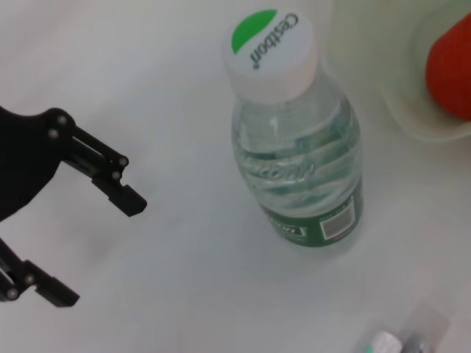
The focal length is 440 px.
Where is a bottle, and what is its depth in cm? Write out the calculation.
Location: (296, 141)
Edges: (231, 135), (357, 120)
Span in pixels = √((357 − 231)² + (135 − 120)²) = 127 px
Physical span ≈ 5.6 cm
Distance = focal length × physical span ÷ span in pixels = 440 × 5.6 ÷ 127 = 19.4 cm
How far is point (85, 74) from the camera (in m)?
0.41
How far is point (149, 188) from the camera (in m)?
0.34
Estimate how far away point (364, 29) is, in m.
0.34
